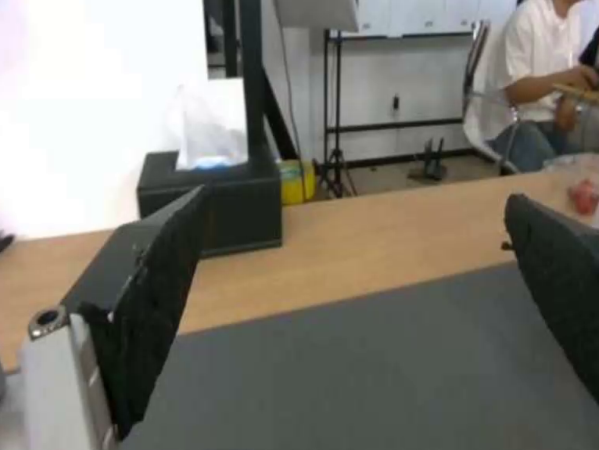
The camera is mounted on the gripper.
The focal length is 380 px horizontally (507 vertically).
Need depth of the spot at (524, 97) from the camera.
around 181.8 cm
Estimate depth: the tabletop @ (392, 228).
around 66.5 cm
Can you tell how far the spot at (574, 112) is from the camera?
around 159.2 cm
